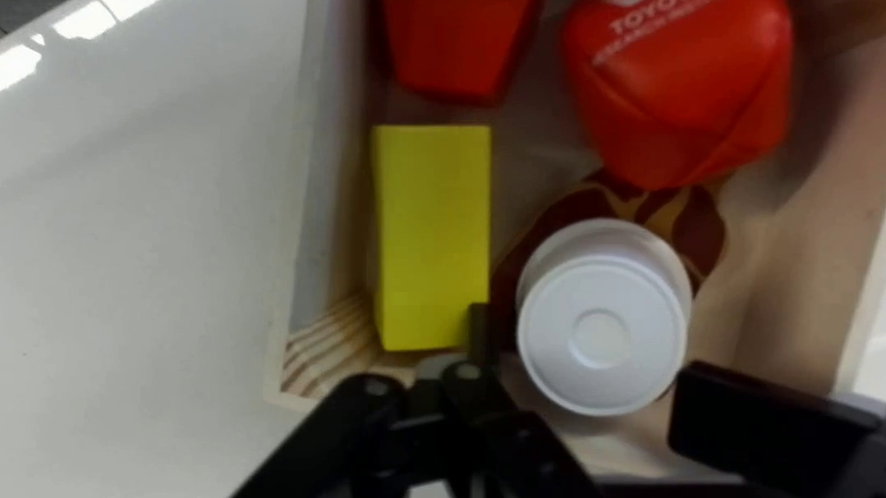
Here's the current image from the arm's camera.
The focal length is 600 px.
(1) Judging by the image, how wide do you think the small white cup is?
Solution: 3.7 centimeters.
